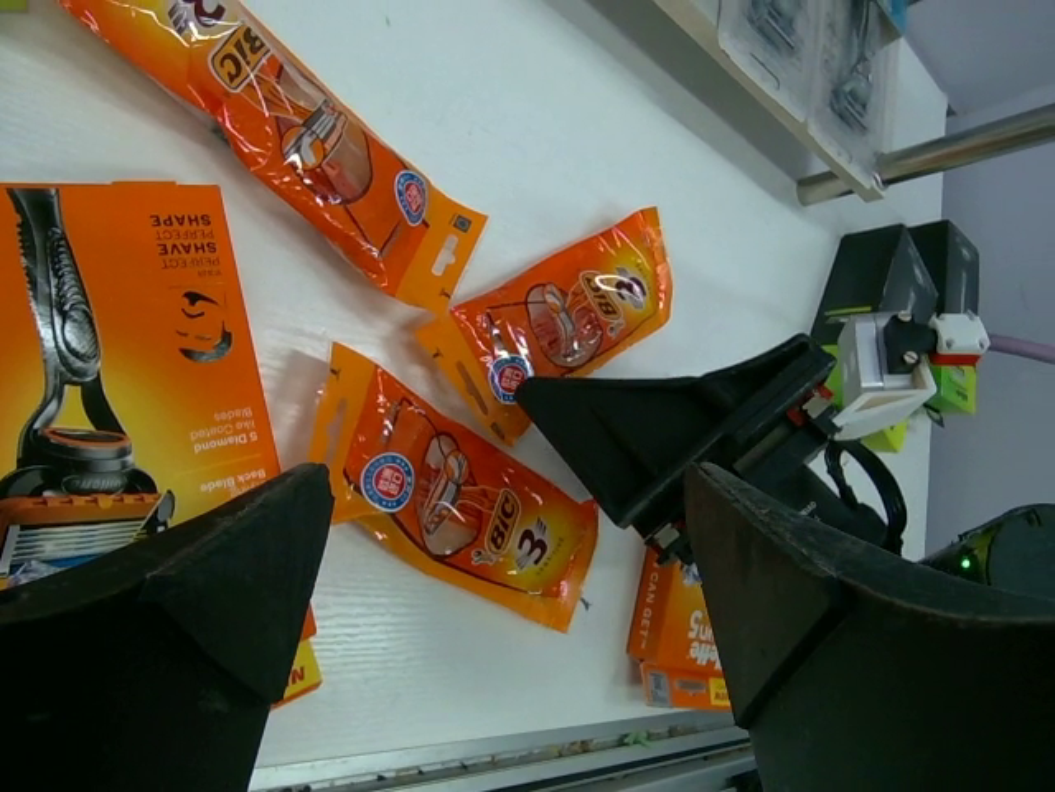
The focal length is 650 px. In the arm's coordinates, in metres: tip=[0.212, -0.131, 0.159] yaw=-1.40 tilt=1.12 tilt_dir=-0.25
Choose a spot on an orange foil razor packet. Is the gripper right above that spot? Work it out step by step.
Orange foil razor packet: at (455, 507)
Spot straight below the gripper: (281, 467)
Offset right in the image: about 0.079 m
Offset up in the image: about -0.021 m
Image right, in the arm's axes = (cos(yaw), sin(yaw)) = (cos(-1.40), sin(-1.40)) = (0.170, -0.985)
Image up, in the arm's axes = (-sin(yaw), cos(yaw)) = (0.985, 0.170)
Move = offset right * image right + offset up * image up = 0.079 * (0.170, -0.985) + (-0.021) * (0.985, 0.170) = (-0.007, -0.081) m
Goal = tip + move = (0.212, -0.131) + (-0.007, -0.081) = (0.205, -0.212) m
Length of the move = sqrt((-0.007)^2 + (-0.081)^2) = 0.081 m
Lined up (within 0.02 m)? 0.081 >= 0.02, so no
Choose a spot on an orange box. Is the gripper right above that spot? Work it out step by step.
Orange box: at (671, 636)
Spot straight below the gripper: (281, 467)
Offset right in the image: about 0.232 m
Offset up in the image: about -0.108 m
Image right, in the arm's axes = (cos(yaw), sin(yaw)) = (cos(-1.40), sin(-1.40)) = (0.170, -0.985)
Image up, in the arm's axes = (-sin(yaw), cos(yaw)) = (0.985, 0.170)
Move = offset right * image right + offset up * image up = 0.232 * (0.170, -0.985) + (-0.108) * (0.985, 0.170) = (-0.067, -0.247) m
Goal = tip + move = (0.212, -0.131) + (-0.067, -0.247) = (0.145, -0.378) m
Length of the move = sqrt((-0.067)^2 + (-0.247)^2) = 0.256 m
Lined up (within 0.02 m)? 0.256 >= 0.02, so no
